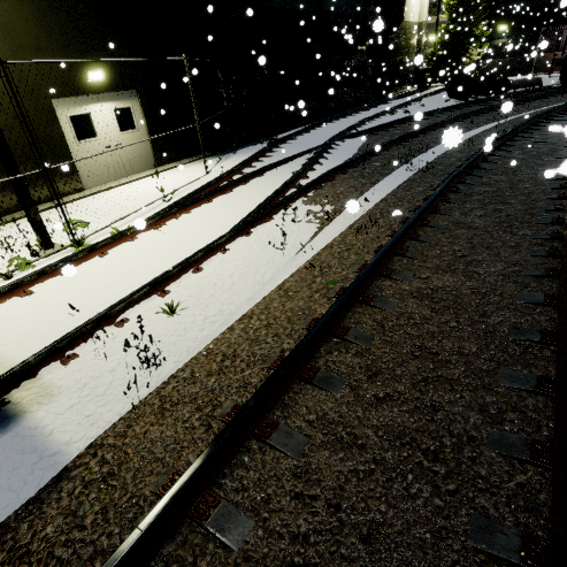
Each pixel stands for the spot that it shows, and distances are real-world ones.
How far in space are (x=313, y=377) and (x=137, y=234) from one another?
5.22m

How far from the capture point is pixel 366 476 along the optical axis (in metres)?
2.45

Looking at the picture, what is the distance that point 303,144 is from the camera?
14016 millimetres

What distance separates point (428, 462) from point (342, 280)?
8.92ft

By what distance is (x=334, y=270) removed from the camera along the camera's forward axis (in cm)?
522

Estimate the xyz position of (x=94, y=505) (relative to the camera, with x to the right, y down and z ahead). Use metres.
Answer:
(-1.32, 1.56, 2.42)

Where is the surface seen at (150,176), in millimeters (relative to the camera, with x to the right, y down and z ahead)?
(-4637, -3655, 12933)

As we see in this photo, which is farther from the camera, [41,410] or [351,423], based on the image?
[41,410]

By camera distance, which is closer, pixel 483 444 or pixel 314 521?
pixel 314 521

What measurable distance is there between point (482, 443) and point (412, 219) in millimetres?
4070

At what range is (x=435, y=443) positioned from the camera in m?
2.64

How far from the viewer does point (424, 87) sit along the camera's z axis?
1277 inches

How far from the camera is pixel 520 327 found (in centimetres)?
372

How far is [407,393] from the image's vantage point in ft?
10.1

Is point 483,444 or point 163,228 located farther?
point 163,228

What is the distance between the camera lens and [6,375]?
3.38 m

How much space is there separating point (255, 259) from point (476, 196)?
4670 mm

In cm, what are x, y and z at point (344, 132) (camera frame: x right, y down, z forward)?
(232, -574, 1479)

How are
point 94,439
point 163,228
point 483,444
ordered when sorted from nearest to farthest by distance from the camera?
point 483,444 < point 94,439 < point 163,228

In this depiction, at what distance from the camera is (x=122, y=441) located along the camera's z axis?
296 centimetres

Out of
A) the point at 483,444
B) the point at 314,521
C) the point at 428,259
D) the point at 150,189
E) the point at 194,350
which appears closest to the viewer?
the point at 314,521

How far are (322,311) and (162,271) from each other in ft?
8.63

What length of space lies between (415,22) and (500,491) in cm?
4190
